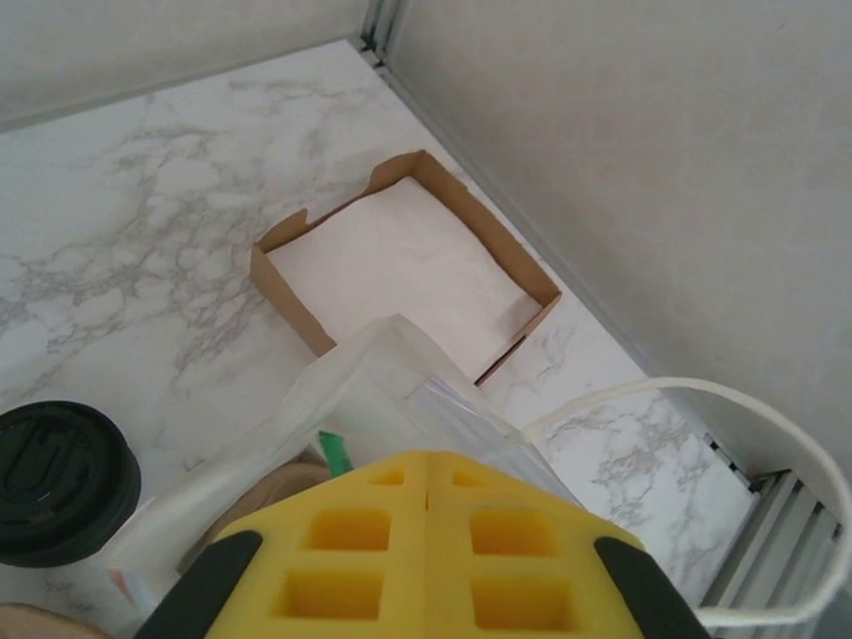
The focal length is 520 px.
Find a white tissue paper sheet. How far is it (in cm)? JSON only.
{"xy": [394, 253], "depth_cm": 49.4}
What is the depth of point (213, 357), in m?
0.421
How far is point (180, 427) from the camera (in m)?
0.391
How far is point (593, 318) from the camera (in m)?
0.573
